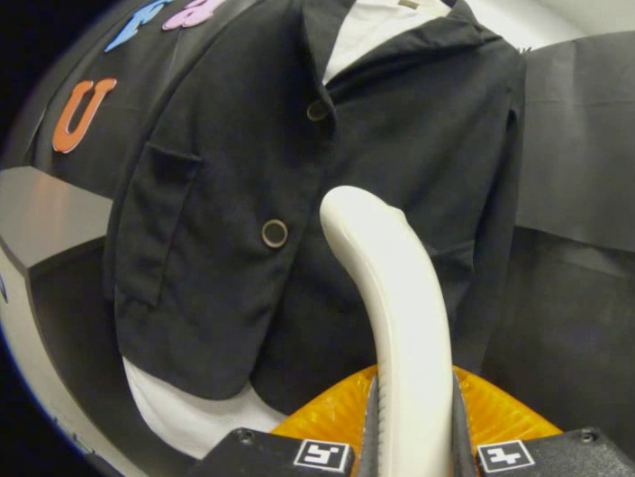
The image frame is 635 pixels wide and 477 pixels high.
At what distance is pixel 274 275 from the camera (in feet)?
0.736

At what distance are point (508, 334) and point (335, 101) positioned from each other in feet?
1.826

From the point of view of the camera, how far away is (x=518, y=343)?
1.387ft

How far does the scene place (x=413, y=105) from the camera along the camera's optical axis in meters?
0.221

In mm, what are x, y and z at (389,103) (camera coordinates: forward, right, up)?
(219, 51, 133)

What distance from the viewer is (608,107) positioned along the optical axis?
287 millimetres

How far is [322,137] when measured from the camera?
0.713 feet

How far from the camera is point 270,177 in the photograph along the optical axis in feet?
0.727

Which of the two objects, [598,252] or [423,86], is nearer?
[423,86]

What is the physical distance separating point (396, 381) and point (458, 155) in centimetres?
22.4

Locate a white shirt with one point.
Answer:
(378,22)

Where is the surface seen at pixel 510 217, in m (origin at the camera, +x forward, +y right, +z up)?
(0.260, 0.202, 0.029)

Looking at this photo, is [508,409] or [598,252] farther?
[598,252]

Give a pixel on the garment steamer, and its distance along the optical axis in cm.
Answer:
[396, 347], 10.2 cm

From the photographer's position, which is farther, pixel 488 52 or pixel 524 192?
pixel 524 192

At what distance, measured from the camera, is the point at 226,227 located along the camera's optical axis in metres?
0.223

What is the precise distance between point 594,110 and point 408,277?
622 millimetres

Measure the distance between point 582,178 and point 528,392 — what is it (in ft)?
1.616

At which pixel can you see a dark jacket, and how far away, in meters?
[342,158], 0.223 meters

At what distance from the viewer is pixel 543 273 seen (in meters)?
0.410
